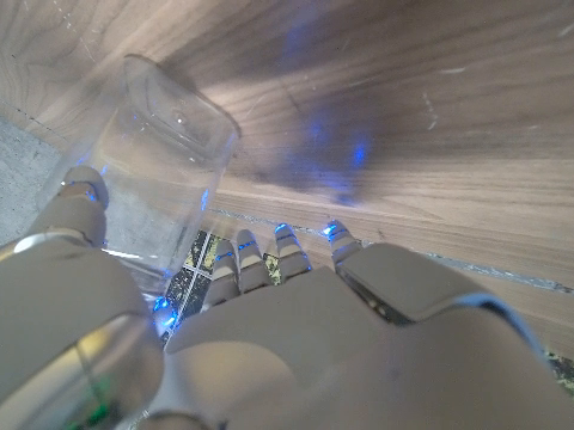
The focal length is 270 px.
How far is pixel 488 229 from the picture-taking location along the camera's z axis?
0.589 ft

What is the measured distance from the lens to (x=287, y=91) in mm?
132

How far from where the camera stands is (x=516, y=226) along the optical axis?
16.6cm

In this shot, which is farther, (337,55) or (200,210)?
(200,210)

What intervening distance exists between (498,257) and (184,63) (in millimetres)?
233

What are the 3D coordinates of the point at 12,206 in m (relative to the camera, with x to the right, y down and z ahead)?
(-0.657, -0.020, 0.550)

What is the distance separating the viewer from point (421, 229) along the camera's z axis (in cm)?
21.5

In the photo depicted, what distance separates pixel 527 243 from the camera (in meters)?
0.176

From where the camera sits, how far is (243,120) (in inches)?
6.51

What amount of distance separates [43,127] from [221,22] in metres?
0.535

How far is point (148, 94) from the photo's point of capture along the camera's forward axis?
5.33 inches

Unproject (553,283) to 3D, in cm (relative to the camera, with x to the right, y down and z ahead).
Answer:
(17.8, 4.3, 21.1)

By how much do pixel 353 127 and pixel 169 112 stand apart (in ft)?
0.320

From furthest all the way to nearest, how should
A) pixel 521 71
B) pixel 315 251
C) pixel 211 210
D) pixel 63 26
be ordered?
1. pixel 211 210
2. pixel 315 251
3. pixel 63 26
4. pixel 521 71

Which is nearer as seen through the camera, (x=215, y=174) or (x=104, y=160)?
(x=104, y=160)

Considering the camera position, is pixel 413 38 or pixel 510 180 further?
pixel 510 180

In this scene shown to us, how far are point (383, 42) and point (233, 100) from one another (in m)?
0.086

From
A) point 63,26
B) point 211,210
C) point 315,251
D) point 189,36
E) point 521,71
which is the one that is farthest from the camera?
point 211,210

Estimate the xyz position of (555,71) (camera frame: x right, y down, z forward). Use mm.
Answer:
(74, -37, 89)

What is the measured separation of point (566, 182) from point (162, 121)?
0.596ft

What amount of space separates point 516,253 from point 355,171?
0.113 m

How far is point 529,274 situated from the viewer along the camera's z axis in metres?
0.212

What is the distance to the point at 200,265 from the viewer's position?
85.0 centimetres
